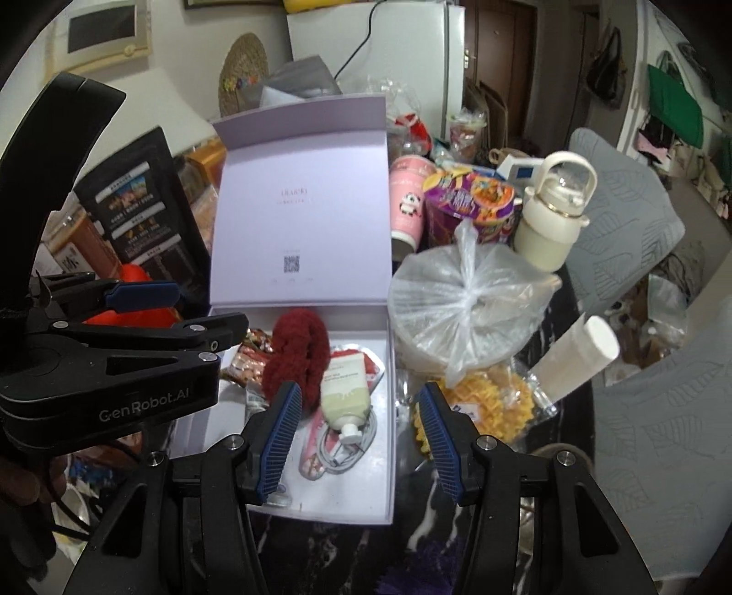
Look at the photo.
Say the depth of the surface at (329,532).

It's 0.22 m away.

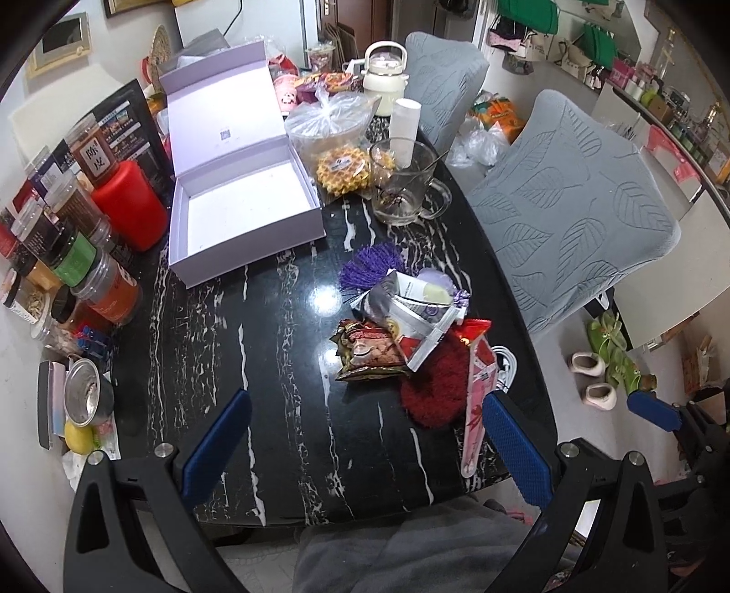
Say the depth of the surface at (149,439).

It's 0.26 m away.

